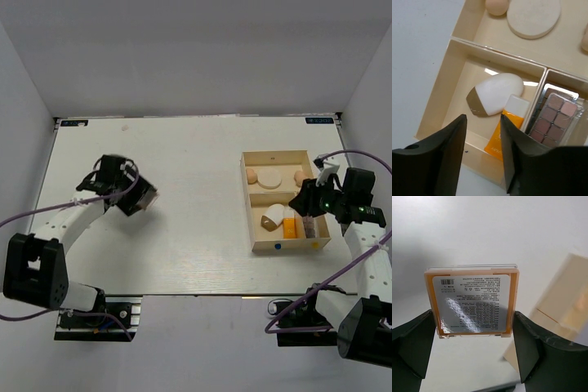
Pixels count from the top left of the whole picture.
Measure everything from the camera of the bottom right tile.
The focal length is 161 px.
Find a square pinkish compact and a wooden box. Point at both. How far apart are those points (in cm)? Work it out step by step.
Square pinkish compact: at (472, 302), depth: about 13.2 cm
Wooden box: at (573, 302), depth: about 37.3 cm
Offset across the image: about 22.6 cm
Depth offset = 37.3 - 13.2 = 24.1 cm
Straight-line distance = sqrt(offset across the image^2 + depth offset^2) = sqrt(22.6^2 + 24.1^2) = 33.0 cm
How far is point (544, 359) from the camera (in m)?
0.074
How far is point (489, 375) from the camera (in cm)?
47.3
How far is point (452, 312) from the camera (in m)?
0.137
